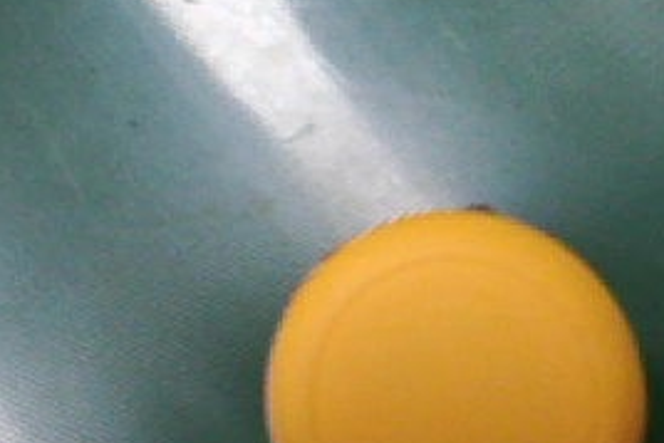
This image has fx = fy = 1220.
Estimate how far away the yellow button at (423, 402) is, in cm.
13.3
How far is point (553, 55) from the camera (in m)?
0.20
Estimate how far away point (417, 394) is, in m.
0.13
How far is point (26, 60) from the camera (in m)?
0.21
